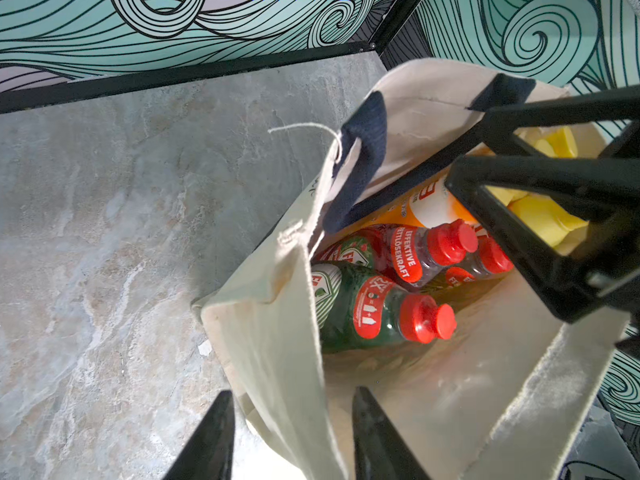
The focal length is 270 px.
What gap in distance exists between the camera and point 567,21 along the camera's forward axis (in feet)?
1.496

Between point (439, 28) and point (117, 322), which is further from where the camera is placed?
point (439, 28)

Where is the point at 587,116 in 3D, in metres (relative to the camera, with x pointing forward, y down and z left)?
(0.157, -0.060, -0.137)

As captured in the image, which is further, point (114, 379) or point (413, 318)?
point (114, 379)

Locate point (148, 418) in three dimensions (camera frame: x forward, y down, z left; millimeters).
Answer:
(243, 164, 169)

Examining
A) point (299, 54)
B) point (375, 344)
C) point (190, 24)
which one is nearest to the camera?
point (375, 344)

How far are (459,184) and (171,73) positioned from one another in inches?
16.16

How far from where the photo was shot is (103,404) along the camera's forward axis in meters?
0.229

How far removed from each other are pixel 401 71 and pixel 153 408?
0.336m

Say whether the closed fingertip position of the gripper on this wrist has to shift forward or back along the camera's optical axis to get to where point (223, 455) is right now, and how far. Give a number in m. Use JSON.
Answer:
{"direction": "back", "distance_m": 0.021}

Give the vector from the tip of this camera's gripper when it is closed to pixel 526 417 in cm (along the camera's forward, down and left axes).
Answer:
(6.8, 4.1, -12.4)

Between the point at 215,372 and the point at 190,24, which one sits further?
the point at 190,24

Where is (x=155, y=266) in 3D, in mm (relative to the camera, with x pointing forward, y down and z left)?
(283, 28, 185)

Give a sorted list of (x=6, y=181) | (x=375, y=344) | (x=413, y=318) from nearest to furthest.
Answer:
(x=413, y=318), (x=375, y=344), (x=6, y=181)

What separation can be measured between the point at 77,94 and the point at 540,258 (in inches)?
18.48

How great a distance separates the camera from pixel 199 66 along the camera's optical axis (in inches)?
15.67

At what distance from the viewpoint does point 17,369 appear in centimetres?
20.7

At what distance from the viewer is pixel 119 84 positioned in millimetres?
329

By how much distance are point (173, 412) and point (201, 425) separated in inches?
9.62

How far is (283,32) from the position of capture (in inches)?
18.13

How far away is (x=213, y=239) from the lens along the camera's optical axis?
0.322 m

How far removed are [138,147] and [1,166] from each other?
127 millimetres

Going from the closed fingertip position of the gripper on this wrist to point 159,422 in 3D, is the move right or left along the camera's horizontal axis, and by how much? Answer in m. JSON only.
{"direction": "left", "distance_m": 0.149}

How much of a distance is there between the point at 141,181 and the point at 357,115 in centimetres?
28.2

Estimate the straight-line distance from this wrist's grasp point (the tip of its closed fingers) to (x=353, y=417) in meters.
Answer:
0.022

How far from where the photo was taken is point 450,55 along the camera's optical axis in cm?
57.0

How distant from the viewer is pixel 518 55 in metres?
0.506
